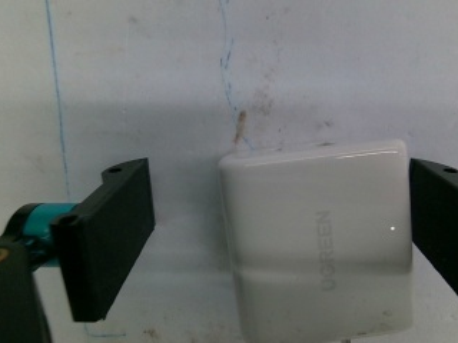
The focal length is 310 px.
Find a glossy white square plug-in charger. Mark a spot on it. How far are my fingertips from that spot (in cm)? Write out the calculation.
Where the fingertips would meet: pixel (275, 192), depth ≈ 11.4 cm
Glossy white square plug-in charger: pixel (317, 196), depth ≈ 7.5 cm
Forward = object depth − fingertip depth = 7.5 − 11.4 = -3.9 cm
Right of the fingertips ≈ 0.7 cm
Down from the fingertips ≈ -0.1 cm
Straight-line distance = √(forward² + right² + down²) = √((-3.9)² + 0.7² + (-0.1)²) = 4.0 cm
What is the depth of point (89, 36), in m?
0.093
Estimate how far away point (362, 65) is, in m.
0.095
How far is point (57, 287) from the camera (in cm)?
9.5
